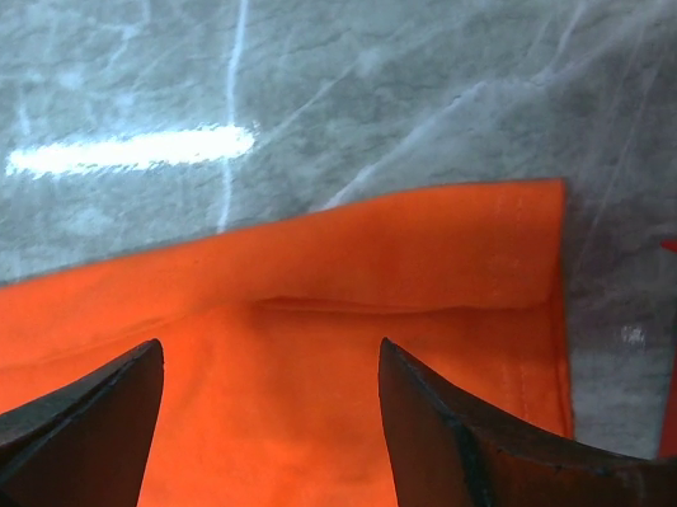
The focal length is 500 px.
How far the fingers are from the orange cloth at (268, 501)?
88 millimeters
